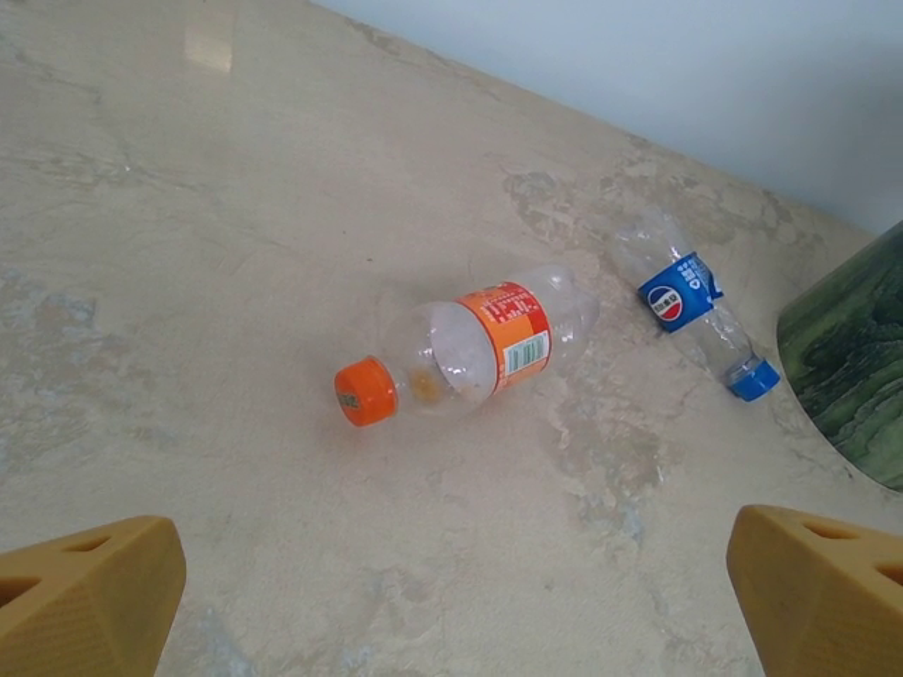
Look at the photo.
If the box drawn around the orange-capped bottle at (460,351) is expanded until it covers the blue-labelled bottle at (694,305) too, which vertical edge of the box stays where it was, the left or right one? left
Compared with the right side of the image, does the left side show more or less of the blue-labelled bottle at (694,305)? less
